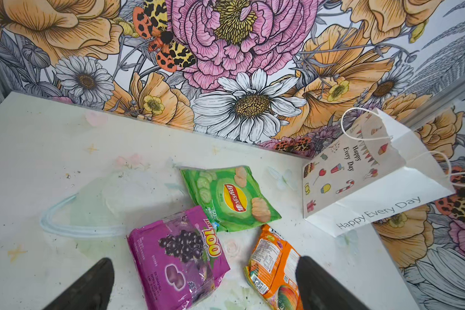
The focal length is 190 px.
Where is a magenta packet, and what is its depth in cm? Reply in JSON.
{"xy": [178, 255], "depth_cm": 31.6}
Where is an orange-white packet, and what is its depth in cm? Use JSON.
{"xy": [270, 270], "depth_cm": 38.8}
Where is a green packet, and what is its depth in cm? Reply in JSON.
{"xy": [225, 190], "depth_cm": 49.4}
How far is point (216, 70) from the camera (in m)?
0.480
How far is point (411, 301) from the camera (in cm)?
52.8
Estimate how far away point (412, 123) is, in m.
0.652
